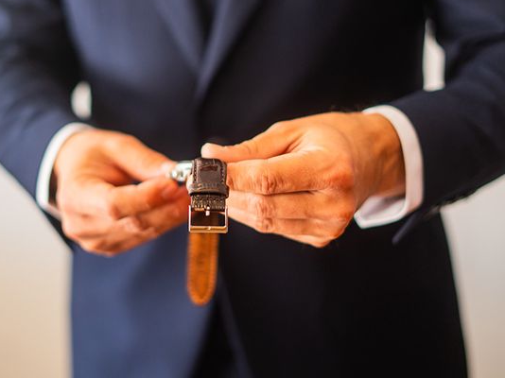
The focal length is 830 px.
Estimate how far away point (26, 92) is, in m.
0.66
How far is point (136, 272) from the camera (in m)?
0.66
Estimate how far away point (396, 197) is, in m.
0.58
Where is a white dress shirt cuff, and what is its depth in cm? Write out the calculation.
Location: (411, 175)
Endpoints: (387, 223), (408, 117)
Span in pixels = √((408 − 387)² + (223 − 117)²) = 108 px
Physical span ≈ 7.2 cm
Depth = focal length × physical span / span in pixels = 830 × 7.2 / 108 = 55.3 cm
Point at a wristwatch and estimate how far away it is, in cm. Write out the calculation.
Location: (203, 222)
Endpoints: (203, 158), (203, 303)
Span in pixels = 303 − 158 = 145 px
Physical span ≈ 8.3 cm
Depth = focal length × physical span / span in pixels = 830 × 8.3 / 145 = 47.5 cm
